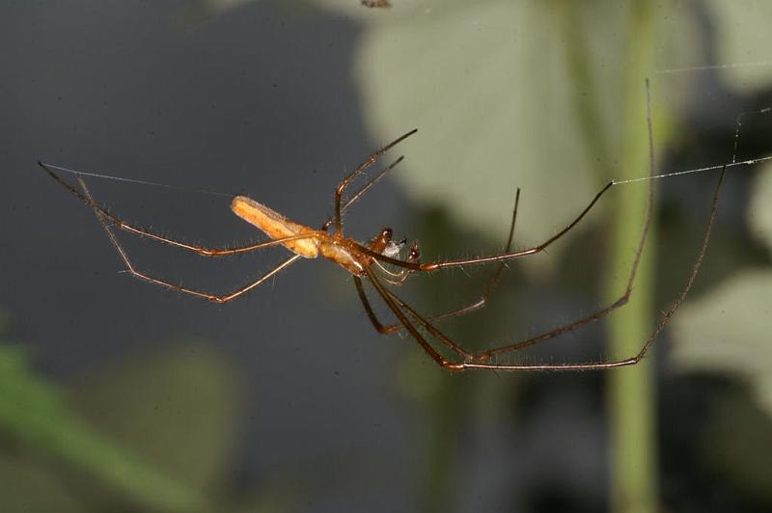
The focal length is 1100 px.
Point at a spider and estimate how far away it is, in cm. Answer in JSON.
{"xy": [391, 252], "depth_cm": 9.0}
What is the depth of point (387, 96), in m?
0.100
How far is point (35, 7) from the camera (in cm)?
10.6
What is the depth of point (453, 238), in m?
0.109
